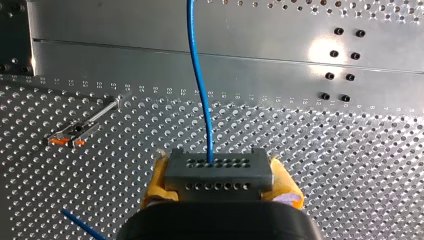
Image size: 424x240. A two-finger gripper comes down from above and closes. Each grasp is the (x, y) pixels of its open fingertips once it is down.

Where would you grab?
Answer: [[35, 133], [113, 132]]

